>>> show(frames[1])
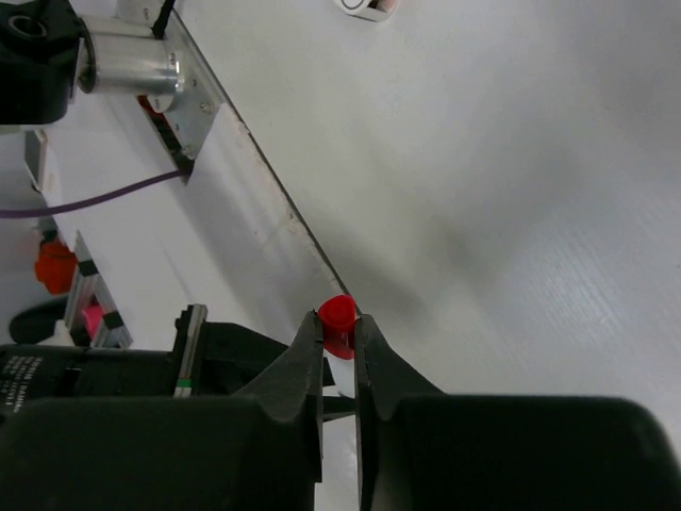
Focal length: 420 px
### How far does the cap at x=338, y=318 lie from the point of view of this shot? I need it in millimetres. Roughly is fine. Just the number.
135

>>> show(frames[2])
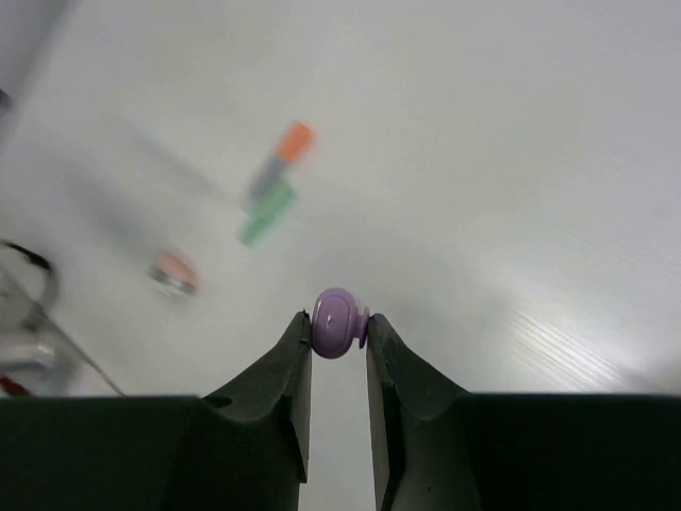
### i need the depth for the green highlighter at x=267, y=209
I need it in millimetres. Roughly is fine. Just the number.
472

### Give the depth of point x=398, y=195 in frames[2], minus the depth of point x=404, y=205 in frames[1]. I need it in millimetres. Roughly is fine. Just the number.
147

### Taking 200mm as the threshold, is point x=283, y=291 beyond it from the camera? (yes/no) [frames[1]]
yes

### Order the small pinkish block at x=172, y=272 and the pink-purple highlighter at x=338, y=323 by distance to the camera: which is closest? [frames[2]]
pink-purple highlighter

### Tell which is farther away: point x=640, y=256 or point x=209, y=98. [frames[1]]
point x=209, y=98

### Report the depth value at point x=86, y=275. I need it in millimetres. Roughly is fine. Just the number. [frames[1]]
751

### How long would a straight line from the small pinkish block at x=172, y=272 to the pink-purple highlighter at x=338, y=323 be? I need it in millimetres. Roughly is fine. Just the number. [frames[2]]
389

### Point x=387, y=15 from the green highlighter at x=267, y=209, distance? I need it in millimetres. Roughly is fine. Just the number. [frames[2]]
253

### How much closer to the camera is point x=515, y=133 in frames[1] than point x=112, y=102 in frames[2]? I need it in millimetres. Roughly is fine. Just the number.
355

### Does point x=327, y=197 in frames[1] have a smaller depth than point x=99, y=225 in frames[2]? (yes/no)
yes

